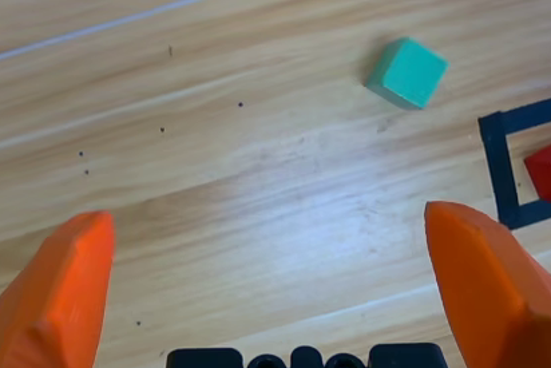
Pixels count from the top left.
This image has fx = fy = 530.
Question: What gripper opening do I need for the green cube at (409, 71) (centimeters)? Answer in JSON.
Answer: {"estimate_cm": 4.7}

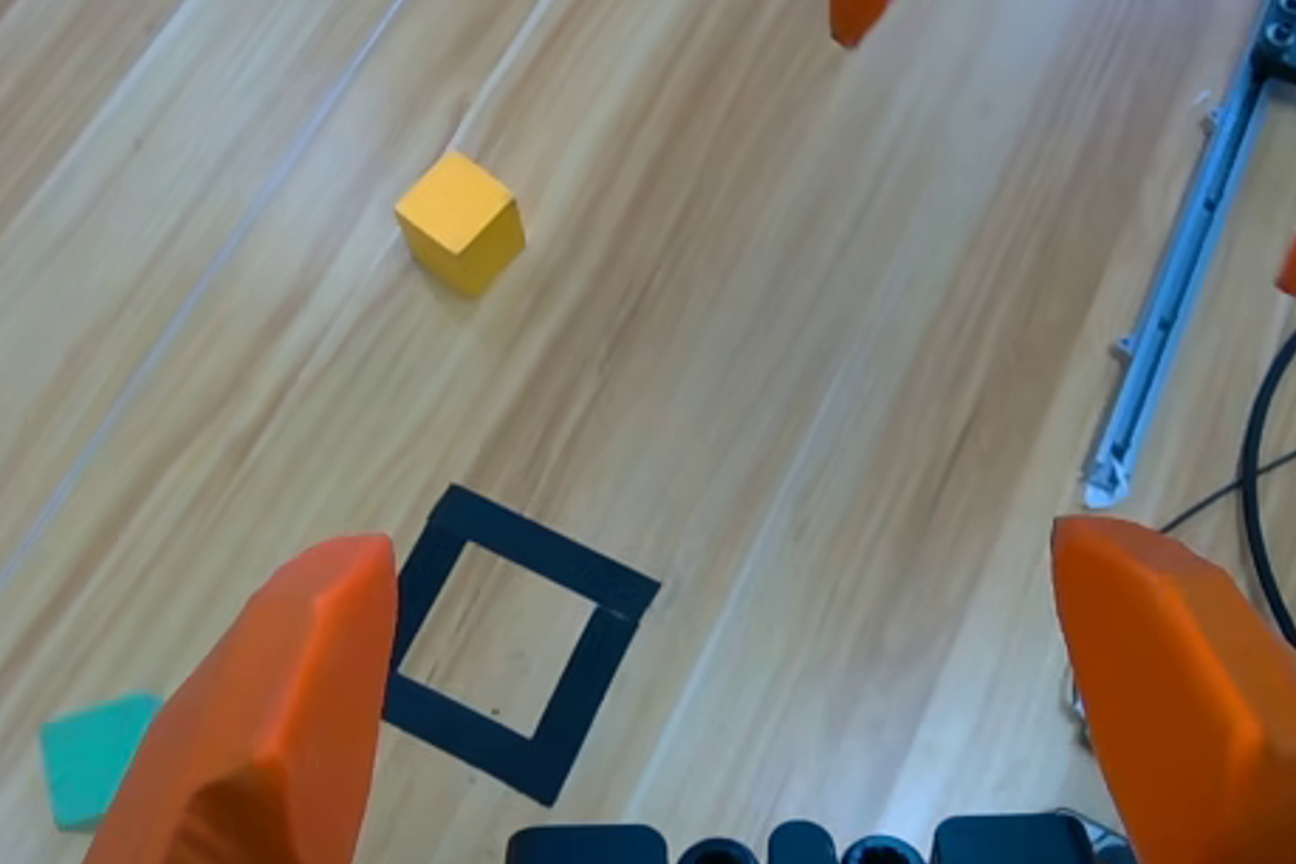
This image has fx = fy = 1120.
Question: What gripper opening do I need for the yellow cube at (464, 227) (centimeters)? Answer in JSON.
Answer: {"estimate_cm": 5.2}

